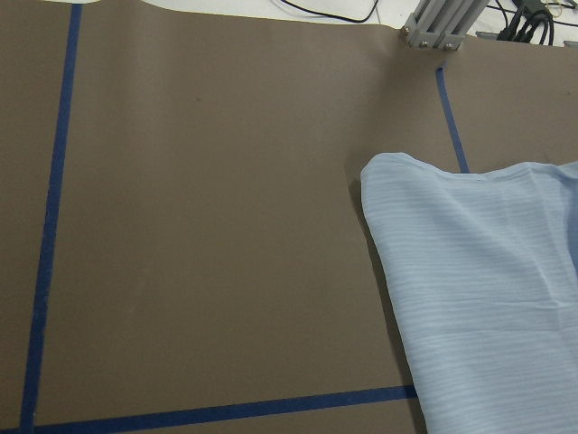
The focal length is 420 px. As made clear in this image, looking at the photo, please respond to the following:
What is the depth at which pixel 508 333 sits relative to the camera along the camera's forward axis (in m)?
0.379

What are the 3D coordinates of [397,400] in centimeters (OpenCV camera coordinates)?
(8.7, 14.6, 33.8)

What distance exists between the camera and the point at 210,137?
401 millimetres

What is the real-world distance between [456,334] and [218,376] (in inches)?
8.15

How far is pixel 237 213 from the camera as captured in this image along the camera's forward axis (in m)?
0.376

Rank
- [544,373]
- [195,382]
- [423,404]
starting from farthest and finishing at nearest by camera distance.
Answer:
[544,373], [423,404], [195,382]

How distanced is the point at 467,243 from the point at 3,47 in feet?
1.581

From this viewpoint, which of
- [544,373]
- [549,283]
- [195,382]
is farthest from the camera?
[549,283]

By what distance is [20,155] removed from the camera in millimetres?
356

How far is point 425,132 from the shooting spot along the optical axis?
1.494 ft

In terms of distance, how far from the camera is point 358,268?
0.378 metres

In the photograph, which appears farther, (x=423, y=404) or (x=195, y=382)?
(x=423, y=404)

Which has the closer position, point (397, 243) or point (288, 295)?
point (288, 295)

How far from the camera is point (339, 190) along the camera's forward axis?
40.6 cm

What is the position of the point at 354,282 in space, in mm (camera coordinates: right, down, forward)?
(57, 56, 371)

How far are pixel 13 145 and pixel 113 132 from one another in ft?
0.268

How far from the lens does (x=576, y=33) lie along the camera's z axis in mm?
747

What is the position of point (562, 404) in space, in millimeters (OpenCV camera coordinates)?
(237, 161, 362)

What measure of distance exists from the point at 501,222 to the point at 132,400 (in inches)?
14.77

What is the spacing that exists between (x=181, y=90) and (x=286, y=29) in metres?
0.149

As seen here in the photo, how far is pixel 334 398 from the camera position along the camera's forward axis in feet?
1.082

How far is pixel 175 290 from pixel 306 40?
1.030ft

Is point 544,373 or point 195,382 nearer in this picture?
point 195,382
